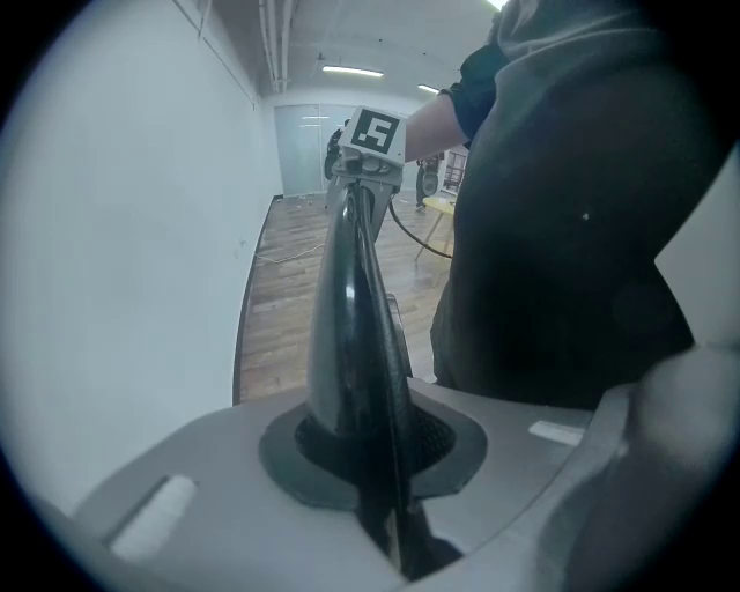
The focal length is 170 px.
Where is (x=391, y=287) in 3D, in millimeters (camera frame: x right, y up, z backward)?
(206, 33, -1544)

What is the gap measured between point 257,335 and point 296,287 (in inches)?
21.77

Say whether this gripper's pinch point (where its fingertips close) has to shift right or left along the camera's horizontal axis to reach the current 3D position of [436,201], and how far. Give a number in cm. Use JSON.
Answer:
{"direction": "right", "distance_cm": 56.5}

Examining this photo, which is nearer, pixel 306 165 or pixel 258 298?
pixel 258 298

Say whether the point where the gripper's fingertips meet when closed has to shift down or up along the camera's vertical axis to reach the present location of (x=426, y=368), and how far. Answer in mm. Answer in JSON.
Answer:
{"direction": "down", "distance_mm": 425}

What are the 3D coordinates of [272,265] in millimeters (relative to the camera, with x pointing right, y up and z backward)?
(-1040, 278, -1750)

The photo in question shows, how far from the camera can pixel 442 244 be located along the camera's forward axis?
1.652 metres

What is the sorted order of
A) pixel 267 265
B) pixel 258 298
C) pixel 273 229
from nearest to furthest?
1. pixel 258 298
2. pixel 267 265
3. pixel 273 229

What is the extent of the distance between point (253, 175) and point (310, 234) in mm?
1230

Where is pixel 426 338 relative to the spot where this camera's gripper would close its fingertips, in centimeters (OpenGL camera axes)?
(39.5, -27.7, -105.4)

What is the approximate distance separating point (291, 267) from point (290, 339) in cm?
88.1

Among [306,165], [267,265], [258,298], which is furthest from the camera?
[306,165]

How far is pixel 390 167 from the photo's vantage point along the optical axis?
9.22 inches

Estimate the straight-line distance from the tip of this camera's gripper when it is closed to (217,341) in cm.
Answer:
110.4

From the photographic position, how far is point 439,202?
4.242ft

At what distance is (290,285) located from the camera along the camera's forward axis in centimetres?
152.3

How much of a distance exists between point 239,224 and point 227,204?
301 millimetres

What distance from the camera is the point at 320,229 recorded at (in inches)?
96.14

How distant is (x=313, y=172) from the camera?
387.5 cm

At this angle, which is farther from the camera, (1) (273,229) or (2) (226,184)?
(1) (273,229)

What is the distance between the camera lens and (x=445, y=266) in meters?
1.839

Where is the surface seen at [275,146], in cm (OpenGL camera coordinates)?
(-215.1, 337.8, -309.3)

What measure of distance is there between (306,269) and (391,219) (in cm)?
186.4

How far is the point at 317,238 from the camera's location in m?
2.221

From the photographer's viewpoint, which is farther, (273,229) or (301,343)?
(273,229)

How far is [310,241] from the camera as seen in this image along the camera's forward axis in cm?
216.9

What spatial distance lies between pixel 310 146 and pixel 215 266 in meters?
4.205
